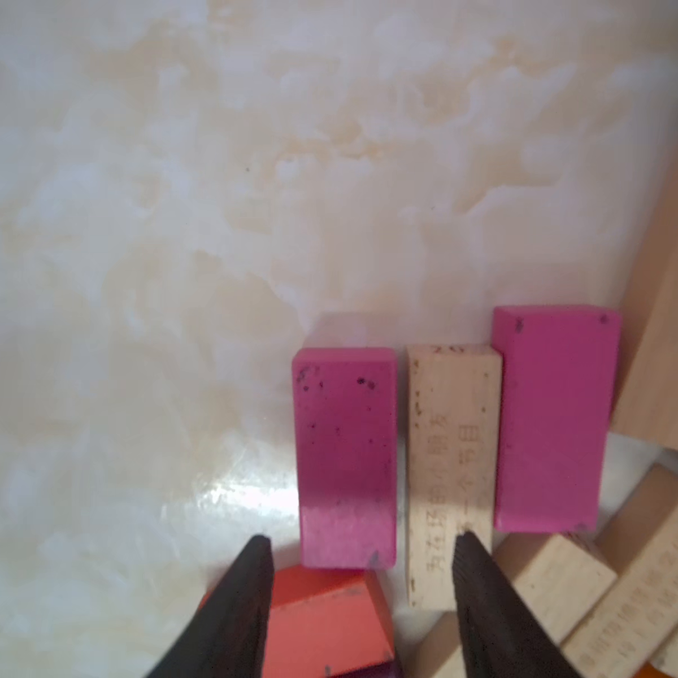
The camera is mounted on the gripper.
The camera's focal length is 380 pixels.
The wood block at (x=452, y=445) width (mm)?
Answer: 26 millimeters
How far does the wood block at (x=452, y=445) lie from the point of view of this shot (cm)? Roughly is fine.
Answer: 11 centimeters
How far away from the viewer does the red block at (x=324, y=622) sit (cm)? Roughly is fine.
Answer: 12 centimeters
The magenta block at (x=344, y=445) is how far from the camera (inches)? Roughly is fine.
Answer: 4 inches
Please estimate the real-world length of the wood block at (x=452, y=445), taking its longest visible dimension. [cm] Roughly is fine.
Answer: 8 centimeters
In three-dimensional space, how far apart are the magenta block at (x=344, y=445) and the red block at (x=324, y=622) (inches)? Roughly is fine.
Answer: 2 inches
